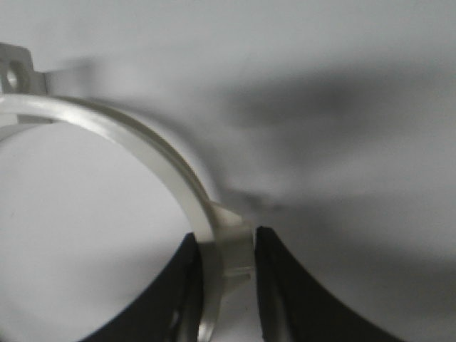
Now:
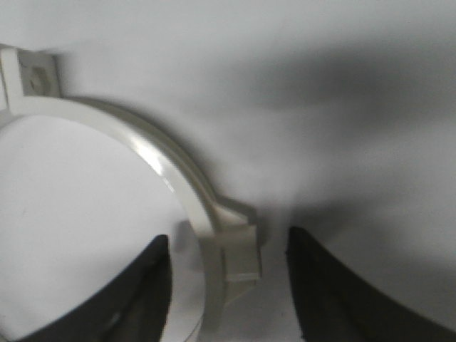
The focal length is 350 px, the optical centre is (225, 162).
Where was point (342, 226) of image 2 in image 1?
[307, 228]
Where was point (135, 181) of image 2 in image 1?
[129, 185]
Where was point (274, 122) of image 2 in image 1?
[251, 137]
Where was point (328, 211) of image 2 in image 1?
[295, 215]
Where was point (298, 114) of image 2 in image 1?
[271, 131]
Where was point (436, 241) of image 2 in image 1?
[385, 243]
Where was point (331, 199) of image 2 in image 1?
[298, 205]
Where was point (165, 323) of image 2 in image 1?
on the gripper
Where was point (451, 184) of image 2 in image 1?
[397, 194]
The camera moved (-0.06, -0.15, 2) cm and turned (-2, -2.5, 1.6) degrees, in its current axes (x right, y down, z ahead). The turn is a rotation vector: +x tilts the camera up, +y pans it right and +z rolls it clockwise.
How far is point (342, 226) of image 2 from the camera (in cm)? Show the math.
Match in image 1: (307, 228)
Lens distortion: small
Without the rotation = (307, 228) rotated by (2, 2.5, -1.6) degrees = (324, 214)
Parallax in x = 324 - 342 = -18 px
Pixels from centre = 324 - 225 = 99 px
Depth = (focal length * move right - pixels from centre * move ahead) / parallax = (350 * (-0.06) - 99 * 2) / (-18) = (-21 - 198) / (-18) = -219 / (-18) = 12.2 cm
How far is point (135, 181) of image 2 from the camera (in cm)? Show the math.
Match in image 1: (129, 185)
Lens distortion: small
Without the rotation = (129, 185) rotated by (2, 2.5, -1.6) degrees = (146, 175)
Parallax in x = 146 - 135 = 11 px
Pixels from centre = 146 - 225 = -79 px
Depth = (focal length * move right - pixels from centre * move ahead) / parallax = (350 * (-0.06) - (-79) * 2) / 11 = (-21 - (-158)) / 11 = 137 / 11 = 12.5 cm
